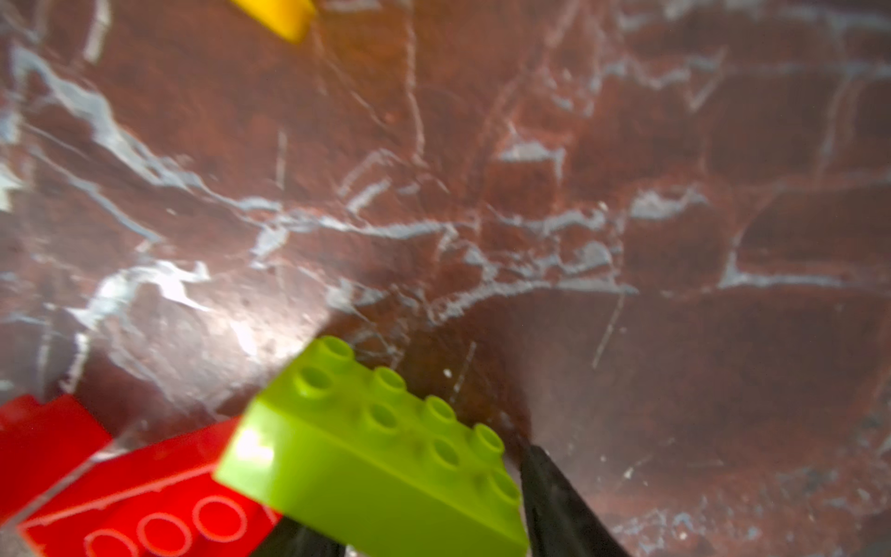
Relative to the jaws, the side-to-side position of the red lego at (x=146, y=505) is 2.9 inches left.
